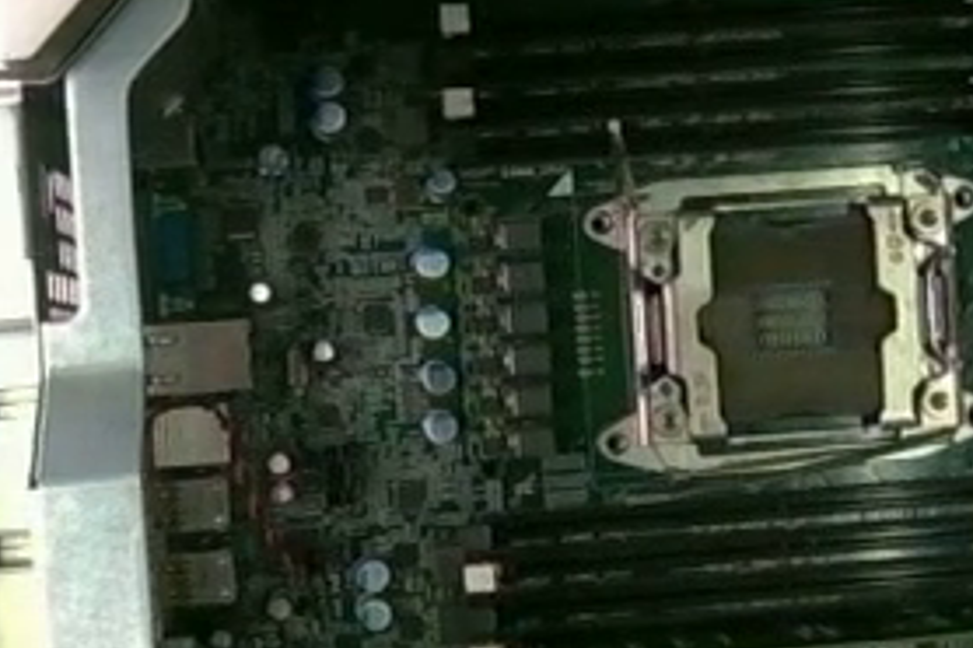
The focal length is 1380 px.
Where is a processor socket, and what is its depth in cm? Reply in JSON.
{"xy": [792, 320], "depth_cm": 34.9}
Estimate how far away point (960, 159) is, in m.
0.351
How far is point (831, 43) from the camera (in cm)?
34.7
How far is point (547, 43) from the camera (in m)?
0.343
